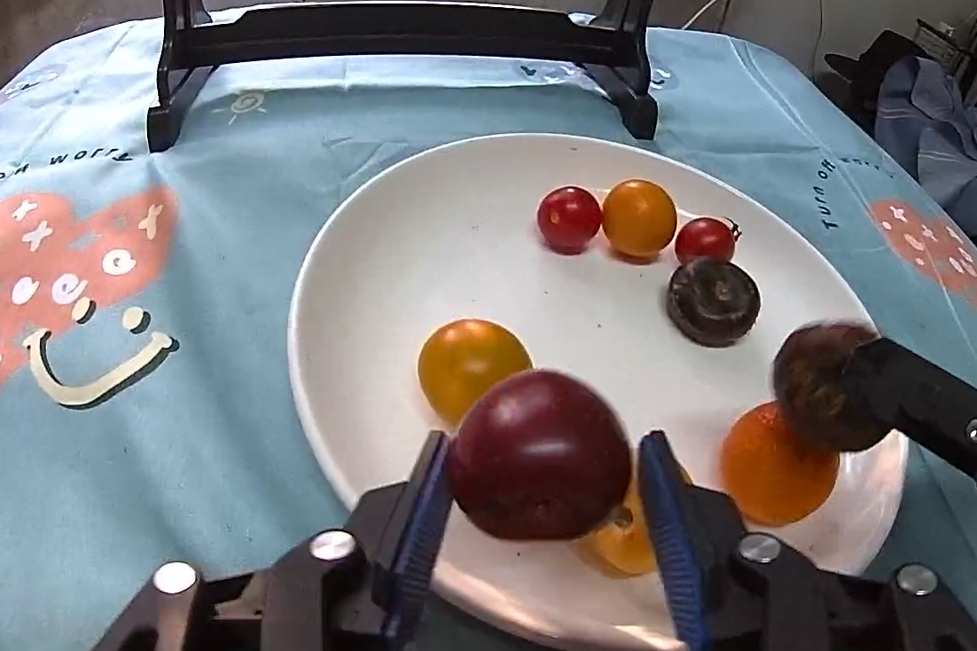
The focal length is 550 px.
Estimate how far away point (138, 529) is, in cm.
13.4
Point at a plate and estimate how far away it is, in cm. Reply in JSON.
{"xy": [437, 239], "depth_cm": 24.5}
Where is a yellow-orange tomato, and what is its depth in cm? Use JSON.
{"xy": [466, 356], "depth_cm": 16.9}
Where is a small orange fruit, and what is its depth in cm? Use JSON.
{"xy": [777, 476], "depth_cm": 16.5}
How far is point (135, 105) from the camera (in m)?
0.30
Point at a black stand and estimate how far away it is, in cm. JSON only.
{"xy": [610, 48], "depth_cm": 40.3}
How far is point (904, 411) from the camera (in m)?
0.11
